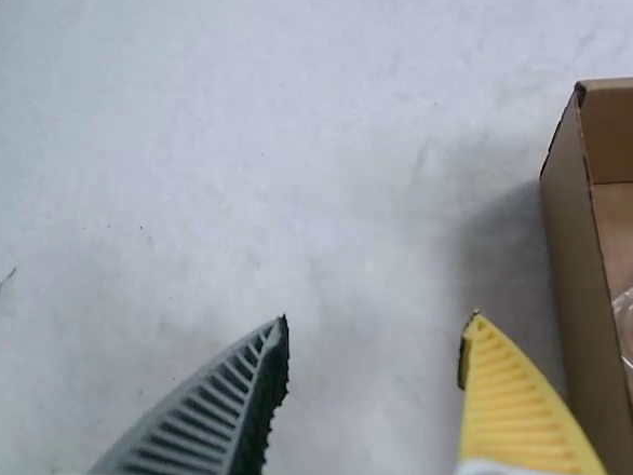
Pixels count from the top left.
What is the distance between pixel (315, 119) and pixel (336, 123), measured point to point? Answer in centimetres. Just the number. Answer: 1.0
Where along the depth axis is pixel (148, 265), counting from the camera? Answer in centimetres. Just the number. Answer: 21.0
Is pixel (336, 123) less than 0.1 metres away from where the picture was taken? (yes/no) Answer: no
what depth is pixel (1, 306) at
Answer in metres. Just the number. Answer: 0.212
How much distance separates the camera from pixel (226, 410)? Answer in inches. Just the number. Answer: 3.5
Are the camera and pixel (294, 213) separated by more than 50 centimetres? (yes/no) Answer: no
